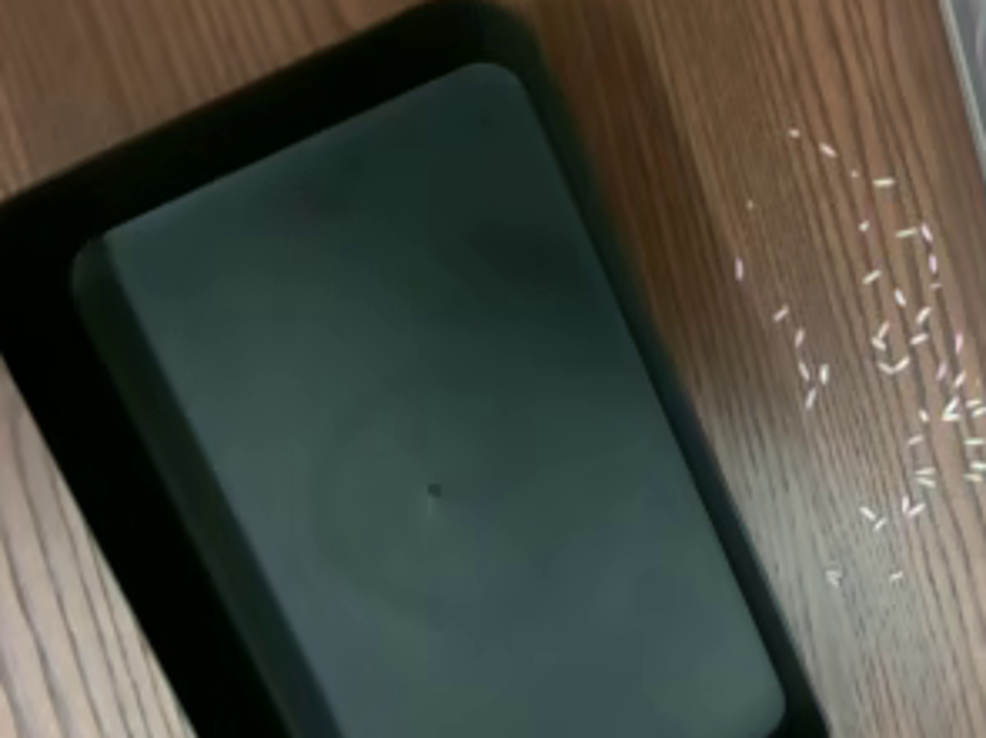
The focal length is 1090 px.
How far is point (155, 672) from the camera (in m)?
0.386
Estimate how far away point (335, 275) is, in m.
0.362
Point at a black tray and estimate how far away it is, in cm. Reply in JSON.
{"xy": [342, 412], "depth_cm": 37.0}
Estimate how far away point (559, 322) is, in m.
0.362
